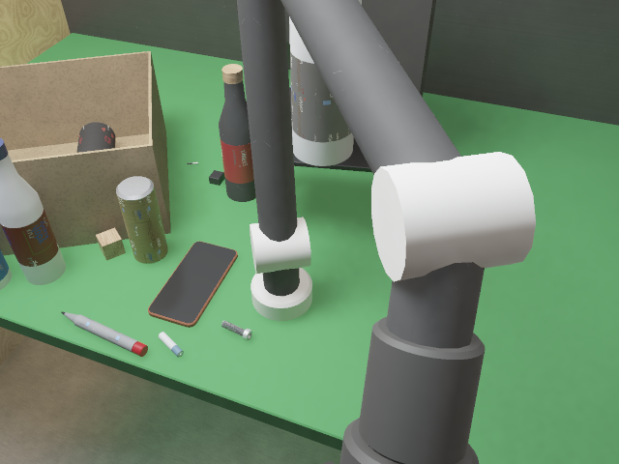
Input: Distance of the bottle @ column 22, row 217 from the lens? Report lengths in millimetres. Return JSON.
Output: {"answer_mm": 793}
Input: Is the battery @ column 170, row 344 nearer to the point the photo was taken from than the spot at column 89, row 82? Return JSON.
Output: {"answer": true}
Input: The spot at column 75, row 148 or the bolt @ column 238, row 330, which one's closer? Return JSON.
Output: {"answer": "bolt @ column 238, row 330"}
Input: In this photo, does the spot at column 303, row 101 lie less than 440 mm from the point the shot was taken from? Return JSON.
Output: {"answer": false}
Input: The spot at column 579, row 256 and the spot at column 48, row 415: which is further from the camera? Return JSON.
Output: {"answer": "spot at column 48, row 415"}
